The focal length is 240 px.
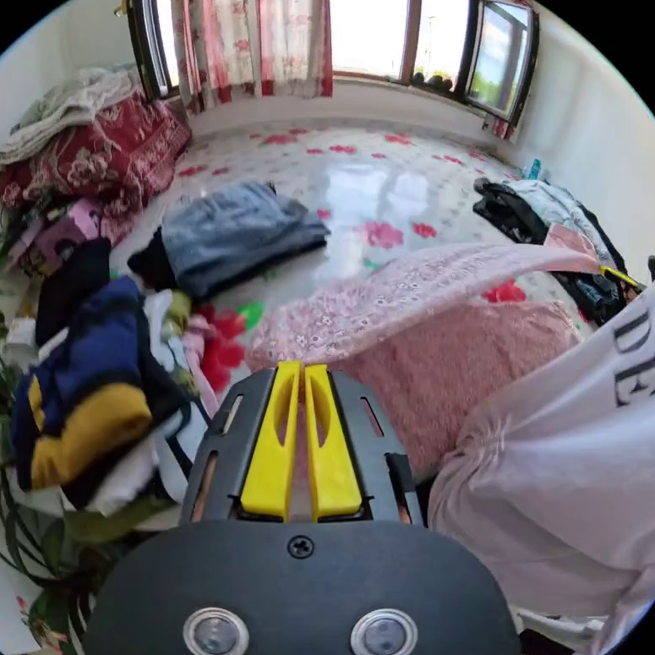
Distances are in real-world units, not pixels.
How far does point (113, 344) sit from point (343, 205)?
611 millimetres

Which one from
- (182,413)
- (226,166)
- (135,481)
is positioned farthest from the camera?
(226,166)

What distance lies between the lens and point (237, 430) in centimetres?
7.3

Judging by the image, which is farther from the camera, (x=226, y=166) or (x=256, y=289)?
(x=226, y=166)

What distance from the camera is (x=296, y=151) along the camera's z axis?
0.846 meters

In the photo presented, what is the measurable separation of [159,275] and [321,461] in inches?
18.55

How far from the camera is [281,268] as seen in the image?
460mm

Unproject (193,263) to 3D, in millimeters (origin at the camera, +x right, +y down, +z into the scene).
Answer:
(-208, -108, 333)

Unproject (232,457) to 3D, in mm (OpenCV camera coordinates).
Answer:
(-30, 40, 63)

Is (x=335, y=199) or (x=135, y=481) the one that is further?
(x=335, y=199)

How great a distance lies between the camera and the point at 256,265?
428 millimetres

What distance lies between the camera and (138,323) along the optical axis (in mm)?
195

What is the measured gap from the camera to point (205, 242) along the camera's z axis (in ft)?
1.155

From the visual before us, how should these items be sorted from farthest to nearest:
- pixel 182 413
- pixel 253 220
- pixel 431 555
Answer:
pixel 253 220, pixel 182 413, pixel 431 555

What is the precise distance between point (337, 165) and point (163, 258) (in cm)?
69.6

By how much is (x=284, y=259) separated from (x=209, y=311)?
18.2 cm

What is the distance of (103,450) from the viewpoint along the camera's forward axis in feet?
0.395

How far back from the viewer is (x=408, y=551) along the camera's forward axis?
0.124ft

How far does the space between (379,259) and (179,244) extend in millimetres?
388

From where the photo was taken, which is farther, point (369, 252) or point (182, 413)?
point (369, 252)

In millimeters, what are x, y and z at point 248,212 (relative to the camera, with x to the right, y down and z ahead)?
(-141, -220, 407)

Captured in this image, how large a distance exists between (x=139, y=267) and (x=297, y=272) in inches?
13.15

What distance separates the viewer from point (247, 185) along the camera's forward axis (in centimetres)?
46.4
